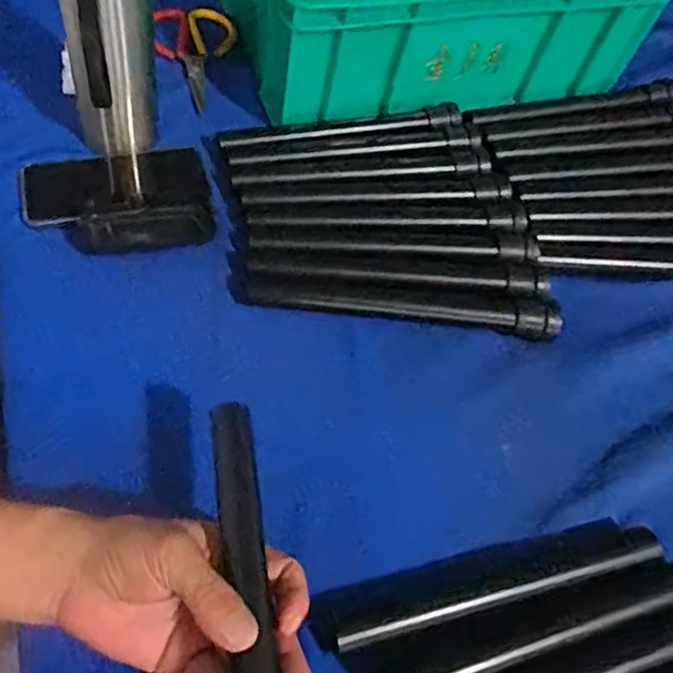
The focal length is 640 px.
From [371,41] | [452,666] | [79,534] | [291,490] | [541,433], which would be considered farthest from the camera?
[371,41]

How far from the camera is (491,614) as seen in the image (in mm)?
408

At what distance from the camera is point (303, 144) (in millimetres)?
609

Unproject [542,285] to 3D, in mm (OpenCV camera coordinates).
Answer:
(165, -43, 548)

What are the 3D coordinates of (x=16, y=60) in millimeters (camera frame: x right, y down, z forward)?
(-336, -290, 626)

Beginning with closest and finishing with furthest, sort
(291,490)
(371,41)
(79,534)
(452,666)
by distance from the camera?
(79,534)
(452,666)
(291,490)
(371,41)

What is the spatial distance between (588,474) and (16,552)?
1.235ft

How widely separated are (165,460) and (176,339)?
9.9 centimetres

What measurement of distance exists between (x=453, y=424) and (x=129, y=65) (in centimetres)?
38.6

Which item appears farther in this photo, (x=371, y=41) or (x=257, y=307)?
(x=371, y=41)

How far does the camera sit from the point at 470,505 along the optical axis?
0.46m

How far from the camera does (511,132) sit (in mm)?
663

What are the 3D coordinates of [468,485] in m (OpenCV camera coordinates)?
(0.089, 0.102, 0.466)

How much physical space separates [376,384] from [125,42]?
337 mm

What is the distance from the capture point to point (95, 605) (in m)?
0.34

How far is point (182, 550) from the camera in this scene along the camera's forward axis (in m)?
0.33

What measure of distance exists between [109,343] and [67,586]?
191 millimetres

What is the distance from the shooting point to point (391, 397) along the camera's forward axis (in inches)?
19.45

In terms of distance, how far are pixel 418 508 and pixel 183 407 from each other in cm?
17.6

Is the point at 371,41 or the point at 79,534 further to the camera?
the point at 371,41

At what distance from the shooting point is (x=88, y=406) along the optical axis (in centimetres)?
44.8

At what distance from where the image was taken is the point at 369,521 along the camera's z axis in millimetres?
442

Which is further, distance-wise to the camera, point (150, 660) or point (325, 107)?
point (325, 107)
